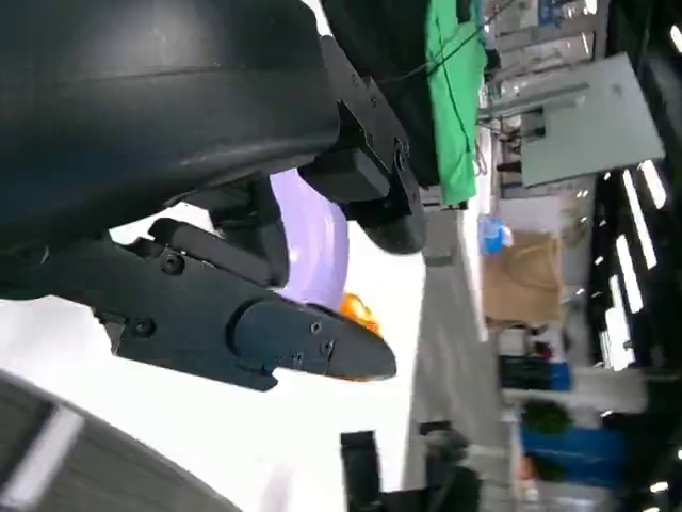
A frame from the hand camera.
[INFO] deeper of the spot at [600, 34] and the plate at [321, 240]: spot at [600, 34]
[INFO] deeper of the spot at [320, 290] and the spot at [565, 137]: spot at [565, 137]
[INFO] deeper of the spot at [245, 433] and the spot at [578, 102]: spot at [578, 102]
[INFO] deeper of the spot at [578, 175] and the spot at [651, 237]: spot at [651, 237]
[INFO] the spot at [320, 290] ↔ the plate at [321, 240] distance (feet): 0.2
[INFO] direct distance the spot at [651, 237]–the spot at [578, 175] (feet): 13.8
